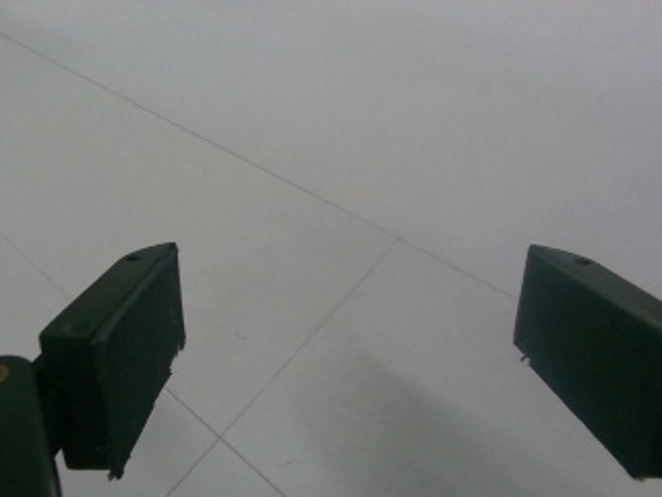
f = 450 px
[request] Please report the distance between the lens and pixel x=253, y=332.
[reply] 0.146 m.
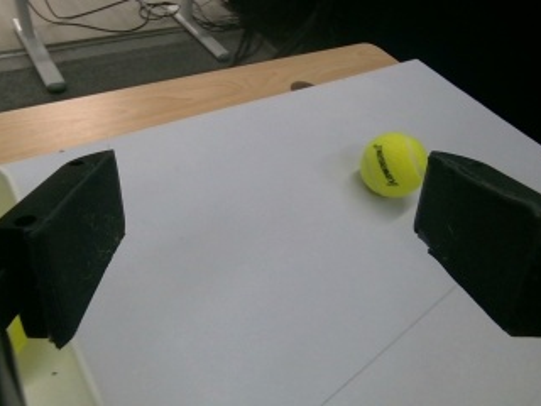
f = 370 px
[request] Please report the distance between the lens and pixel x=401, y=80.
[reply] 0.598 m.
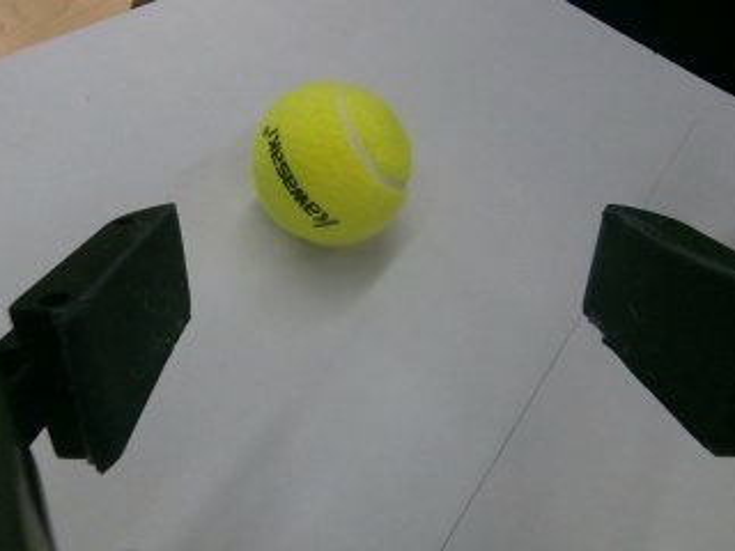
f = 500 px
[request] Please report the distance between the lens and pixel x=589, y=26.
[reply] 0.401 m.
